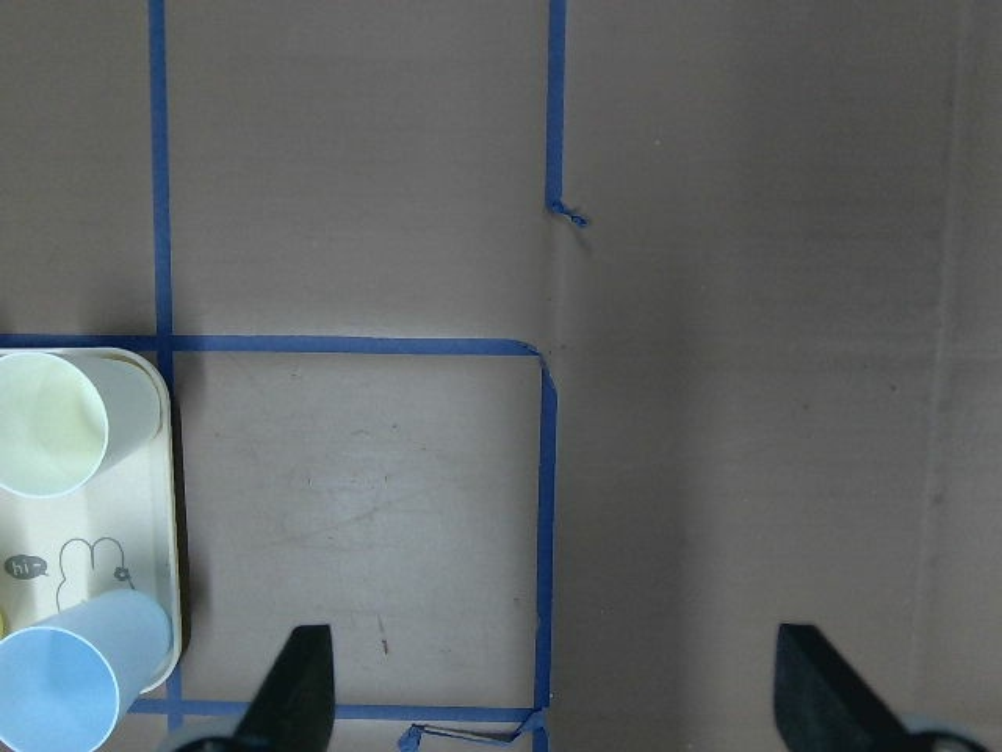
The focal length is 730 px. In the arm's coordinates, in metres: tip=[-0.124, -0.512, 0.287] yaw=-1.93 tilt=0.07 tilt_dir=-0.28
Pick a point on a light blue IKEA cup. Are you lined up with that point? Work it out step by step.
Light blue IKEA cup: pixel (74, 669)
Where the gripper would land: (531, 450)
Offset right in the image: about -0.283 m
Offset up in the image: about -0.126 m
Image right, in the arm's axes = (cos(yaw), sin(yaw)) = (cos(-1.93), sin(-1.93)) = (-0.352, -0.936)
Image up, in the arm's axes = (-sin(yaw), cos(yaw)) = (0.936, -0.352)
Move = offset right * image right + offset up * image up = -0.283 * (-0.352, -0.936) + (-0.126) * (0.936, -0.352) = (-0.018, 0.309) m
New position = tip + move = (-0.124, -0.512) + (-0.018, 0.309) = (-0.142, -0.203) m
Distance to move = sqrt((-0.018)^2 + 0.309^2) = 0.310 m
Lined up (within 0.02 m)? 0.310 >= 0.02, so no
